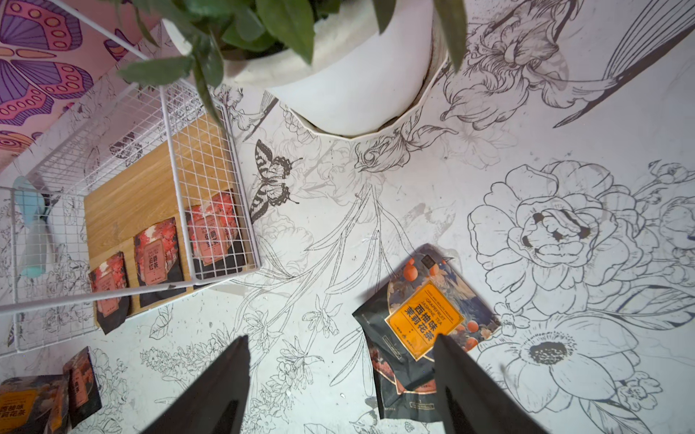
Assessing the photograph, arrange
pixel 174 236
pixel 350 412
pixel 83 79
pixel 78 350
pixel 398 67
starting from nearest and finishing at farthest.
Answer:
pixel 398 67, pixel 350 412, pixel 174 236, pixel 78 350, pixel 83 79

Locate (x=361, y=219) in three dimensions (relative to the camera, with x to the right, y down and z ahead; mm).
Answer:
(13, 2, 235)

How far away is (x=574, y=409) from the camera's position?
17.7cm

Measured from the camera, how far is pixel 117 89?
0.380m

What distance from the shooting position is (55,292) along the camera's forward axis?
16.07 inches

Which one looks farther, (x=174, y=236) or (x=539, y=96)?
(x=174, y=236)

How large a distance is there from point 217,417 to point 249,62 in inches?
5.01

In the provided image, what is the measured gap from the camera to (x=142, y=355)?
12.91 inches

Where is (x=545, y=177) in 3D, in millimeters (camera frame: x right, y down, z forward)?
(150, -28, 188)

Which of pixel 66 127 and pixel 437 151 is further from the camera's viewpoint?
pixel 66 127

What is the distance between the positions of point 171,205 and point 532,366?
0.398 metres

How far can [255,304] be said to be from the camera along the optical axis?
271mm

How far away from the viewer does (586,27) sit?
18.3 cm

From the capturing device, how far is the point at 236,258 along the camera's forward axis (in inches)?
10.29

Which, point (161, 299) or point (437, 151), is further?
point (161, 299)

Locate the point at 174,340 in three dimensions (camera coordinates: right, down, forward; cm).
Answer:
(-22.2, 14.8, 30.9)

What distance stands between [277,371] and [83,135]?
1.635ft

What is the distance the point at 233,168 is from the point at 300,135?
91 millimetres

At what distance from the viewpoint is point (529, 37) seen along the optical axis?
19.5cm

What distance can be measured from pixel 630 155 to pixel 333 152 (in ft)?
0.735

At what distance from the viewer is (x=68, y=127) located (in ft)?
1.380

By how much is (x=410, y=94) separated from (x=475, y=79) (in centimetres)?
5.9

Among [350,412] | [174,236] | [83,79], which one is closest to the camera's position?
[350,412]
